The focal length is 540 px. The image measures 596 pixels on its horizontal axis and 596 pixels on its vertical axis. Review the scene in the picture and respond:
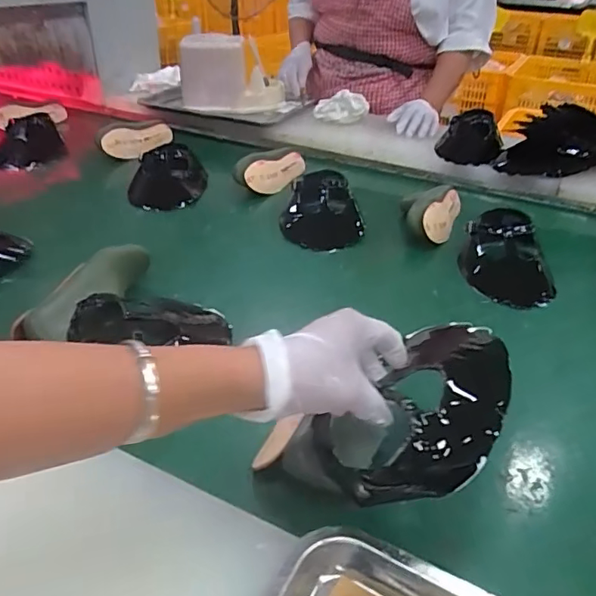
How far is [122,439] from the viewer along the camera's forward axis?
298 millimetres

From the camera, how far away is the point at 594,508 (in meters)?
0.47

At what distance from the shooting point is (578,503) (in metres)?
0.48

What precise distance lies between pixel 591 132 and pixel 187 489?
3.082ft

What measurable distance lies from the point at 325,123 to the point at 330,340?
3.239 ft

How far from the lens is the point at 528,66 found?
2.31 m

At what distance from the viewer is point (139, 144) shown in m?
1.18

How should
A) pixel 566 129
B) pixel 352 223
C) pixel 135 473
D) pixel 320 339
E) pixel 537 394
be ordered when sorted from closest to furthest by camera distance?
pixel 320 339, pixel 135 473, pixel 537 394, pixel 352 223, pixel 566 129

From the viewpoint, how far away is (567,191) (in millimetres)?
974

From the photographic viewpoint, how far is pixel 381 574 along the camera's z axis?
35.2 cm

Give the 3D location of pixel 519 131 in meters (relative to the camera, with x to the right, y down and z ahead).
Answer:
(0.437, -0.330, 1.033)

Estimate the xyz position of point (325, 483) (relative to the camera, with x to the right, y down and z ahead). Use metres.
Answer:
(0.024, 0.160, 0.472)

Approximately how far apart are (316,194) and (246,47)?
1.640 ft

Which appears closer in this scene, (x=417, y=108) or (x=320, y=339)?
(x=320, y=339)

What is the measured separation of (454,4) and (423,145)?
34.0cm

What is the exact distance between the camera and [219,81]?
4.418 ft

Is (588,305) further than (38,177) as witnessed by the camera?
No

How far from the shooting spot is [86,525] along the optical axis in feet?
1.32

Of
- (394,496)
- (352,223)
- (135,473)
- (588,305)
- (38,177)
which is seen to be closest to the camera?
(394,496)

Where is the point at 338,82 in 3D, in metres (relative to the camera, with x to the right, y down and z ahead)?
(0.101, -0.541, 1.315)

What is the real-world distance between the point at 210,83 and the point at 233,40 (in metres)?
0.19

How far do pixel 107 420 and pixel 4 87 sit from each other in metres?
1.72

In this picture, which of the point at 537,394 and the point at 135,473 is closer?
the point at 135,473
